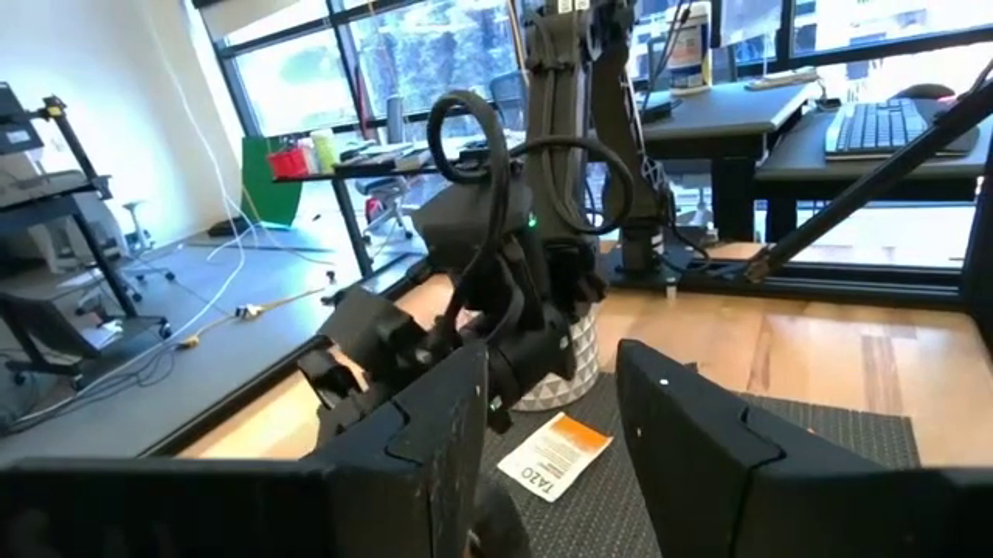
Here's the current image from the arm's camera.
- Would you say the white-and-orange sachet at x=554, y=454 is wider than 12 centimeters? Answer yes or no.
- No
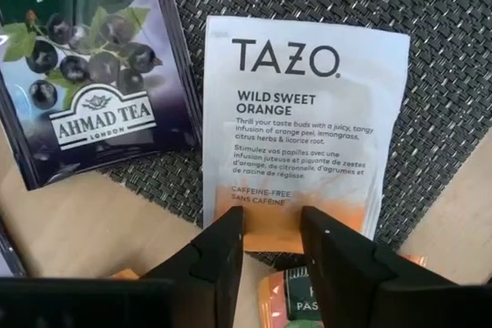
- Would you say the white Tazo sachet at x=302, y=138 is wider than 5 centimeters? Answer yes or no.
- Yes
